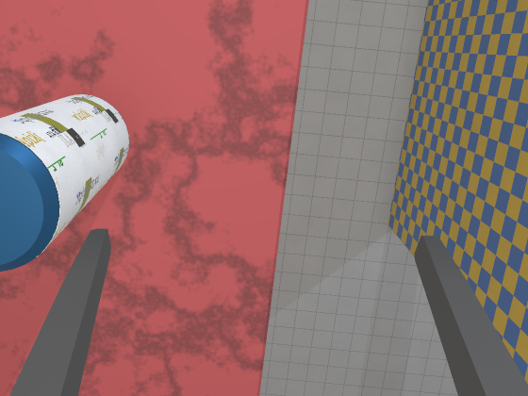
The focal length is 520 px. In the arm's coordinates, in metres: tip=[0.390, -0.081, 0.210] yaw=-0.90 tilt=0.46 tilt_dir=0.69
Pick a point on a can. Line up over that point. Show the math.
Can: at (19, 180)
Going straight down, the gripper lands at: (248, 131)
Gap right in the picture: about -0.082 m
Gap up in the picture: about 0.003 m
Picture right, in the arm's axes = (cos(yaw), sin(yaw)) = (cos(-0.90), sin(-0.90)) = (0.622, -0.783)
Picture up, in the arm's axes = (-sin(yaw), cos(yaw)) = (0.783, 0.622)
Move = gap right * picture right + gap up * picture up = -0.082 * (0.622, -0.783) + 0.003 * (0.783, 0.622) = (-0.049, 0.066) m
New position = tip + move = (0.390, -0.081) + (-0.049, 0.066) = (0.341, -0.015) m
Length of the move = sqrt((-0.049)^2 + 0.066^2) = 0.082 m
Lined up before the move (within 0.02 m)? 0.082 >= 0.02, so no
